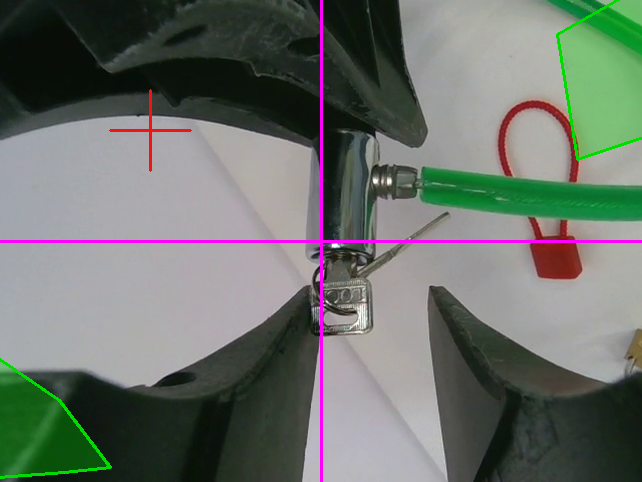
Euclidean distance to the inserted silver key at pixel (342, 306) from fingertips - 25 mm.
